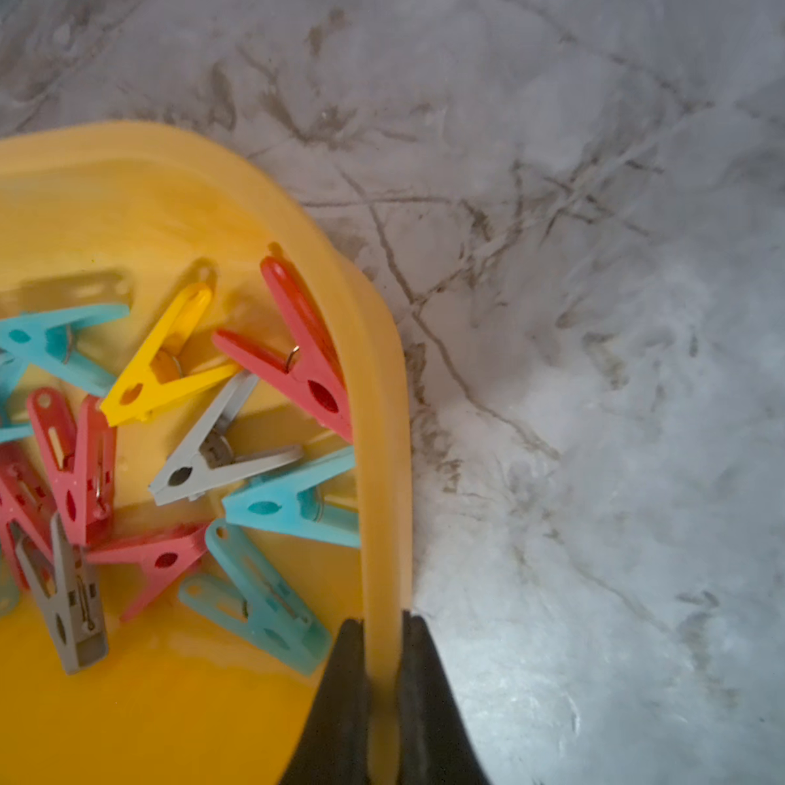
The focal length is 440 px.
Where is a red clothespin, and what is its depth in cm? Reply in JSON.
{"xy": [78, 448], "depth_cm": 14.9}
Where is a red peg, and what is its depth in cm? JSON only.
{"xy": [165, 551], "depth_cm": 14.8}
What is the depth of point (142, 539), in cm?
15.4
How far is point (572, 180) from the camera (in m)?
0.114
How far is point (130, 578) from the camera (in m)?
0.165
